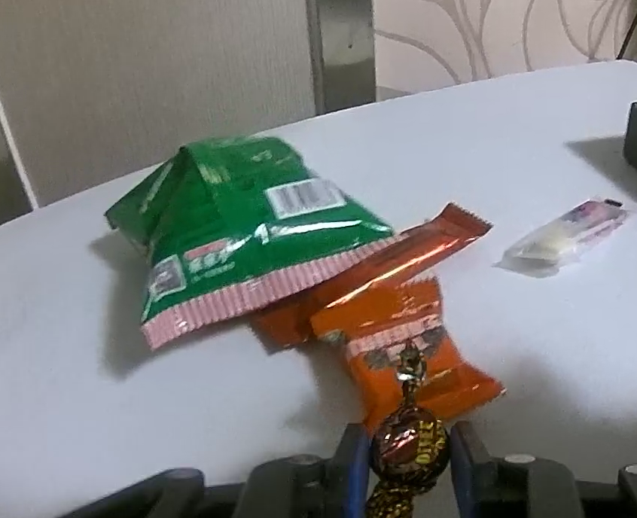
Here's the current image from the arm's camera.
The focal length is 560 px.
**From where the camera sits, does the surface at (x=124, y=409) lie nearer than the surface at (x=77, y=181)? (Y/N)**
Y

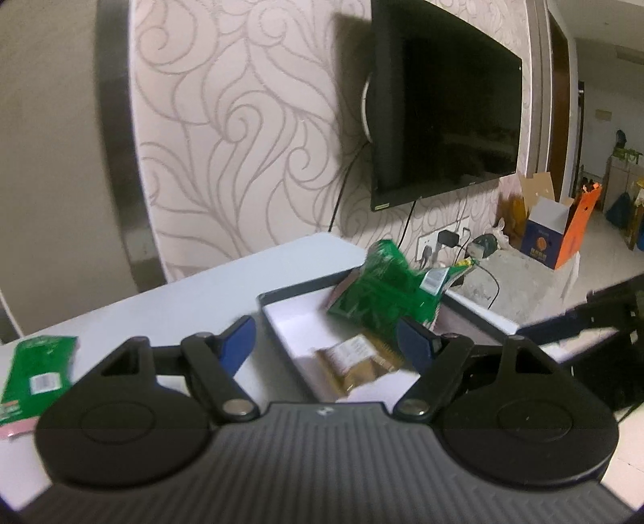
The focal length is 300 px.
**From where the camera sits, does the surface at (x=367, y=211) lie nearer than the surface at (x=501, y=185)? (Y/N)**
Y

